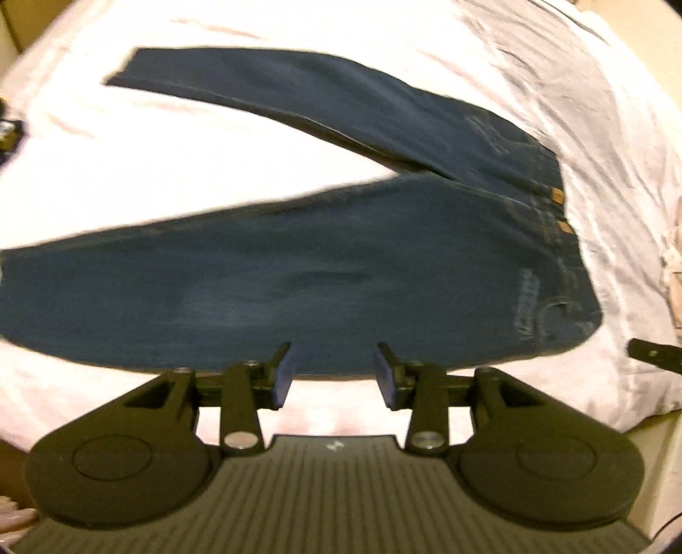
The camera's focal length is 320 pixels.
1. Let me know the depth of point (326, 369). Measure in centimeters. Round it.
It's about 29 centimeters away.
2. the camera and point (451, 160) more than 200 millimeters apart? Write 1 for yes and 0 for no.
1
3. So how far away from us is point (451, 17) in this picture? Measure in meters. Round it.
Around 0.60 meters.
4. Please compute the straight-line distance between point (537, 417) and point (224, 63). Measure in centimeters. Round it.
Somewhere around 58 centimeters.
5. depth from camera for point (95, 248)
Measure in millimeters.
293 millimeters, roughly.
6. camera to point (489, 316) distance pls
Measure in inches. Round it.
Its depth is about 13 inches.
